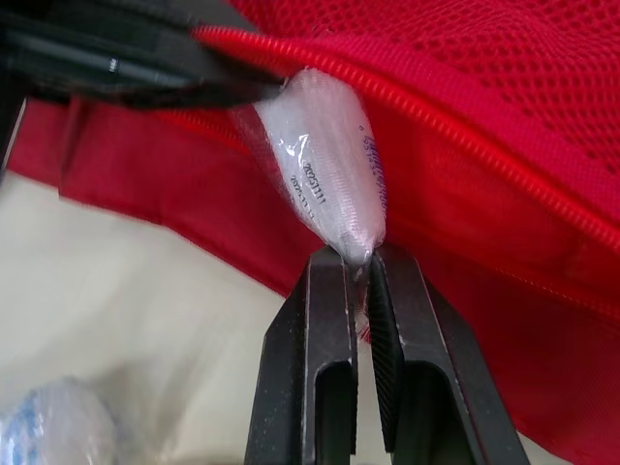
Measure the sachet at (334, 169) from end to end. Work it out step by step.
Actual size: about 4.1 cm
Endpoints: (281, 90), (382, 241)
Size in the image = sqrt((382 - 281)^2 + (241 - 90)^2) = 182 px
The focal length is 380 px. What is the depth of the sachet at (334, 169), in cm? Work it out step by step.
Depth = focal length * actual size / size in the image = 380 * 4.1 / 182 = 8.6 cm
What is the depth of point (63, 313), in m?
0.14
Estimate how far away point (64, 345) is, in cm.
13.4
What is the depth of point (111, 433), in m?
0.12
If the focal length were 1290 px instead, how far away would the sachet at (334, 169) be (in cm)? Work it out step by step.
Depth = focal length * actual size / size in the image = 1290 * 4.1 / 182 = 29.1 cm
